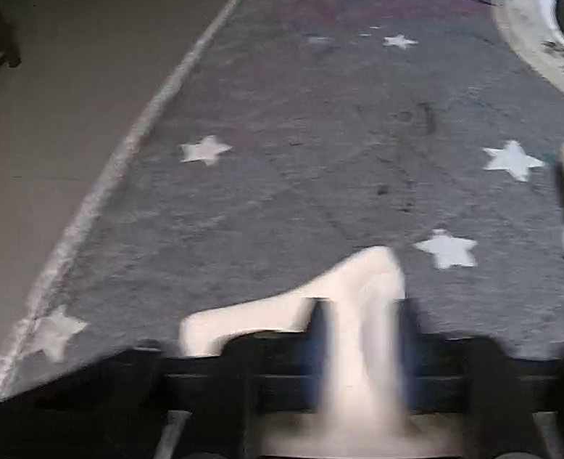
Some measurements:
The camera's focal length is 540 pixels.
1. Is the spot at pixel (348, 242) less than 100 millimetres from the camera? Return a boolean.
False
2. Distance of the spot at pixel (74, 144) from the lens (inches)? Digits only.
57.3
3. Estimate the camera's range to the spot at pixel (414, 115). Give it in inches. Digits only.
9.6
